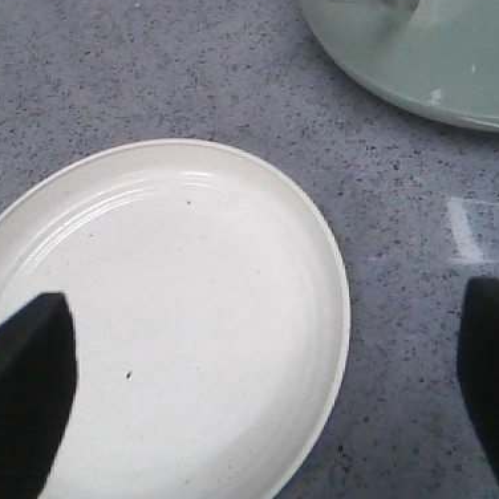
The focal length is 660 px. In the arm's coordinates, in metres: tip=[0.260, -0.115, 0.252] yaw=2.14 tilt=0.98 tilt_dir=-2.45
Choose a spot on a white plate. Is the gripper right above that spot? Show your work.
White plate: at (194, 263)
Where the gripper would land: (336, 482)
Offset right in the picture: about -0.063 m
Offset up in the picture: about 0.100 m
Picture right, in the arm's axes = (cos(yaw), sin(yaw)) = (cos(2.14), sin(2.14)) = (-0.539, 0.842)
Picture up, in the arm's axes = (-sin(yaw), cos(yaw)) = (-0.842, -0.539)
Move = offset right * picture right + offset up * picture up = -0.063 * (-0.539, 0.842) + 0.100 * (-0.842, -0.539) = (-0.050, -0.107) m
New position = tip + move = (0.260, -0.115) + (-0.050, -0.107) = (0.210, -0.222) m
Length of the move = sqrt((-0.050)^2 + (-0.107)^2) = 0.118 m
Lined up (within 0.02 m)? 0.118 >= 0.02, so no
